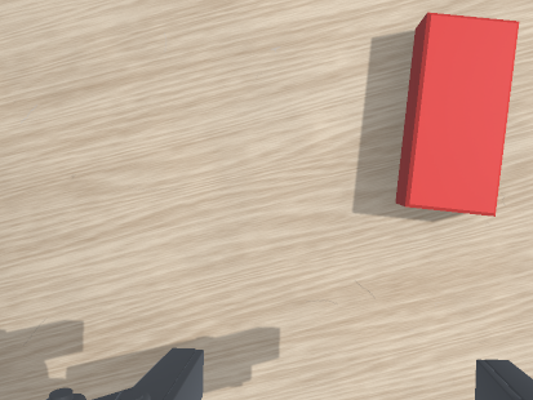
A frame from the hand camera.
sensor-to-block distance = 18.0 centimeters
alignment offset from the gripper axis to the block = right 5.1 centimeters, up 8.3 centimeters
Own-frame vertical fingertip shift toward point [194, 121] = up
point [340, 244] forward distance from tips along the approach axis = 7.9 centimeters
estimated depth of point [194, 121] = 20.7 centimeters
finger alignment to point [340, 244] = right 0.6 centimeters, up 2.6 centimeters
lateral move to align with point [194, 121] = left 6.2 centimeters
